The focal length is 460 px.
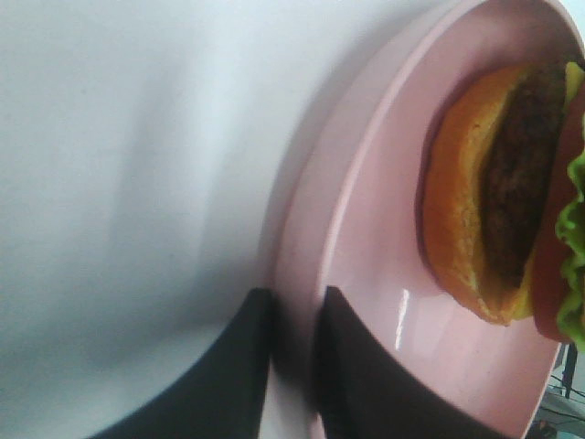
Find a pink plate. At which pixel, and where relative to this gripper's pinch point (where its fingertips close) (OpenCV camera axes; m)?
(366, 238), offset (0.025, -0.019, 0.034)

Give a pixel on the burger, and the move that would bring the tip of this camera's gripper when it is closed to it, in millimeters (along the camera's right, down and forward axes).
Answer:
[507, 192], offset (71, -34, 33)

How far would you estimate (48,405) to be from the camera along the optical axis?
3.72 inches

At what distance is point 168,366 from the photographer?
113mm

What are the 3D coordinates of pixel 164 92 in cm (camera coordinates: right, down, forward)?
(-2.9, -2.5, 10.4)

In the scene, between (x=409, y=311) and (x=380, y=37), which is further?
(x=409, y=311)

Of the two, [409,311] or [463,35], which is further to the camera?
[409,311]

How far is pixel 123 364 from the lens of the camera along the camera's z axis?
10.5cm

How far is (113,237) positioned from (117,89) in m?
0.03

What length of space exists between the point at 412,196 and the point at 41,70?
0.12 metres

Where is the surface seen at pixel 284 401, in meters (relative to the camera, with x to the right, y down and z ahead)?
(-0.002, 0.050, 0.115)

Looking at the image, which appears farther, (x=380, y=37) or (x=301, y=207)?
(x=380, y=37)

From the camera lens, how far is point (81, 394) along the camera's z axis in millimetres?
99

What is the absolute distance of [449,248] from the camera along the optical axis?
16.3 cm

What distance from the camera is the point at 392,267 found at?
16.8cm

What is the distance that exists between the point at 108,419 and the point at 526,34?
17.9 cm

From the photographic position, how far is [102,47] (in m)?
0.09

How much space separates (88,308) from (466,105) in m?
0.14

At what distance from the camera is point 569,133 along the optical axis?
5.78 inches
